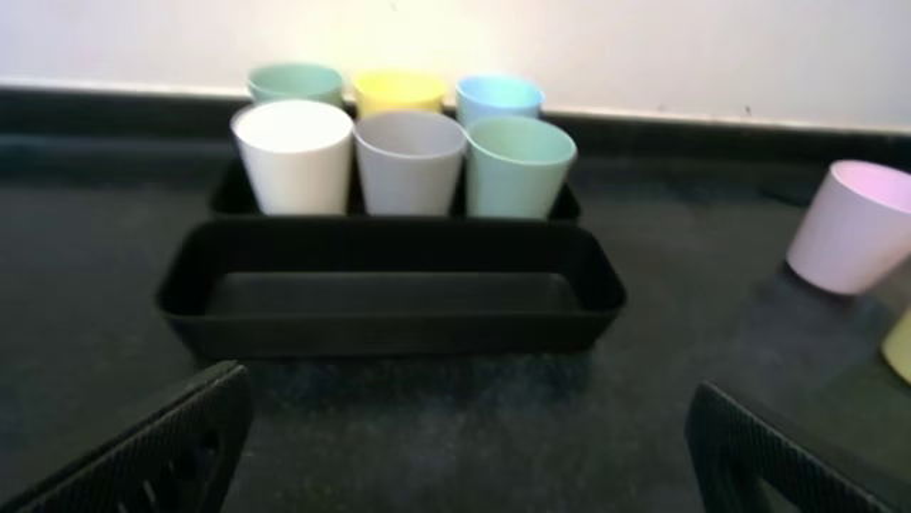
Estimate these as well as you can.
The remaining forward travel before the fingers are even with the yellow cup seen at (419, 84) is 39 centimeters.
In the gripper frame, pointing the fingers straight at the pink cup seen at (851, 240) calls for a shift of 29 centimeters right and 7 centimeters down.
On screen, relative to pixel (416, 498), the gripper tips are higher.
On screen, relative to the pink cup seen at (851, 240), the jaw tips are lower.
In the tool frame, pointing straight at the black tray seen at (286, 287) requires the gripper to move down.
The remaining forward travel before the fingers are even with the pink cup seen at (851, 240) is 26 centimeters.
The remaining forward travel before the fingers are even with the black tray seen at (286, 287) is 19 centimeters.
